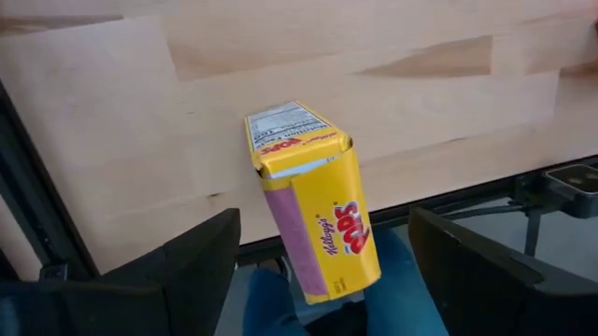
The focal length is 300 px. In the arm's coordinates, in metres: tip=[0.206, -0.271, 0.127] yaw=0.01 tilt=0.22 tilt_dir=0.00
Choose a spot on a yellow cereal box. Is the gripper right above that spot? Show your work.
Yellow cereal box: at (304, 158)
Where the gripper would land: (320, 209)
Offset right in the image ≈ -0.006 m
Offset up in the image ≈ 0.020 m
Image right, in the arm's axes = (cos(yaw), sin(yaw)) = (cos(0.01), sin(0.01)) = (1.000, 0.010)
Image up, in the arm's axes = (-sin(yaw), cos(yaw)) = (-0.010, 1.000)
Move = offset right × image right + offset up × image up = -0.006 × (1.000, 0.010) + 0.020 × (-0.010, 1.000) = (-0.006, 0.020) m
Target = tip + move = (0.206, -0.271) + (-0.006, 0.020) = (0.200, -0.251) m
Distance to move = √((-0.006)² + 0.020²) = 0.021 m
Lined up (within 0.02 m)? 0.021 ≥ 0.02, so no
